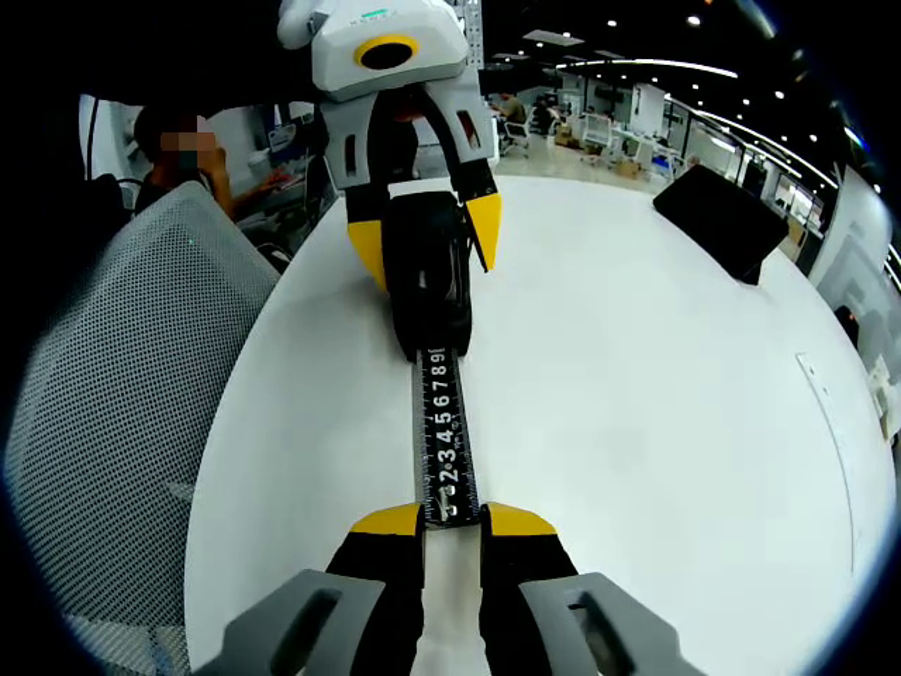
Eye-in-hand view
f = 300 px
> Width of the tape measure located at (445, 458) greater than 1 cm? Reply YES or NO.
YES.
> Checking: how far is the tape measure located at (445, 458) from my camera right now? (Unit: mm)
Roughly 133 mm.
